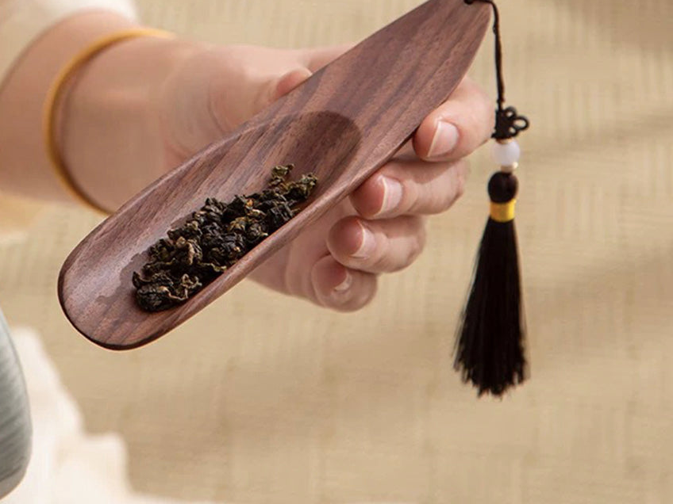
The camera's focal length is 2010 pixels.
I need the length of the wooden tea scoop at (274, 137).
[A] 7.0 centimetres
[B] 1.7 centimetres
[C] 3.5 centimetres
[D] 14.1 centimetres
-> D
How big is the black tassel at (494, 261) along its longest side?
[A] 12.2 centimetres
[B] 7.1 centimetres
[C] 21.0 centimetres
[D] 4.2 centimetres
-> A
